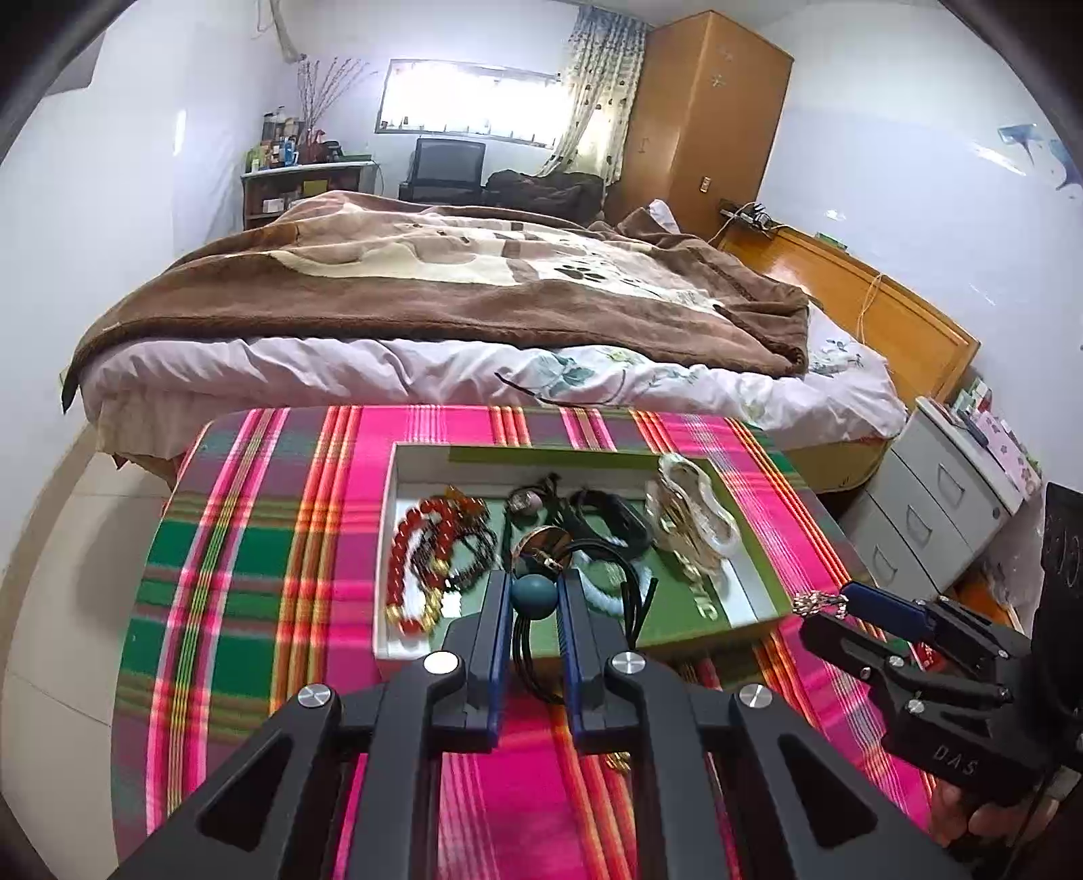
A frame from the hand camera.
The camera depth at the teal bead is eleven centimetres.
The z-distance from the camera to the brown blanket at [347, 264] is sixty-eight centimetres.
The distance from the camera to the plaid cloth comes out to nineteen centimetres.
